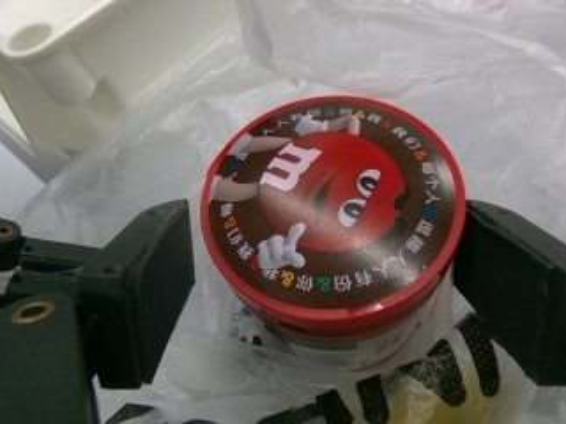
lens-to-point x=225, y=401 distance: 12 cm.
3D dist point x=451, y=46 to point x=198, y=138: 15 cm.
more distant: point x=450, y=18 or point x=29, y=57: Point x=450, y=18.
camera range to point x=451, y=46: 21 cm.
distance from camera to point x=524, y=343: 7 cm.
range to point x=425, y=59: 21 cm.
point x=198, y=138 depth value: 20 cm.
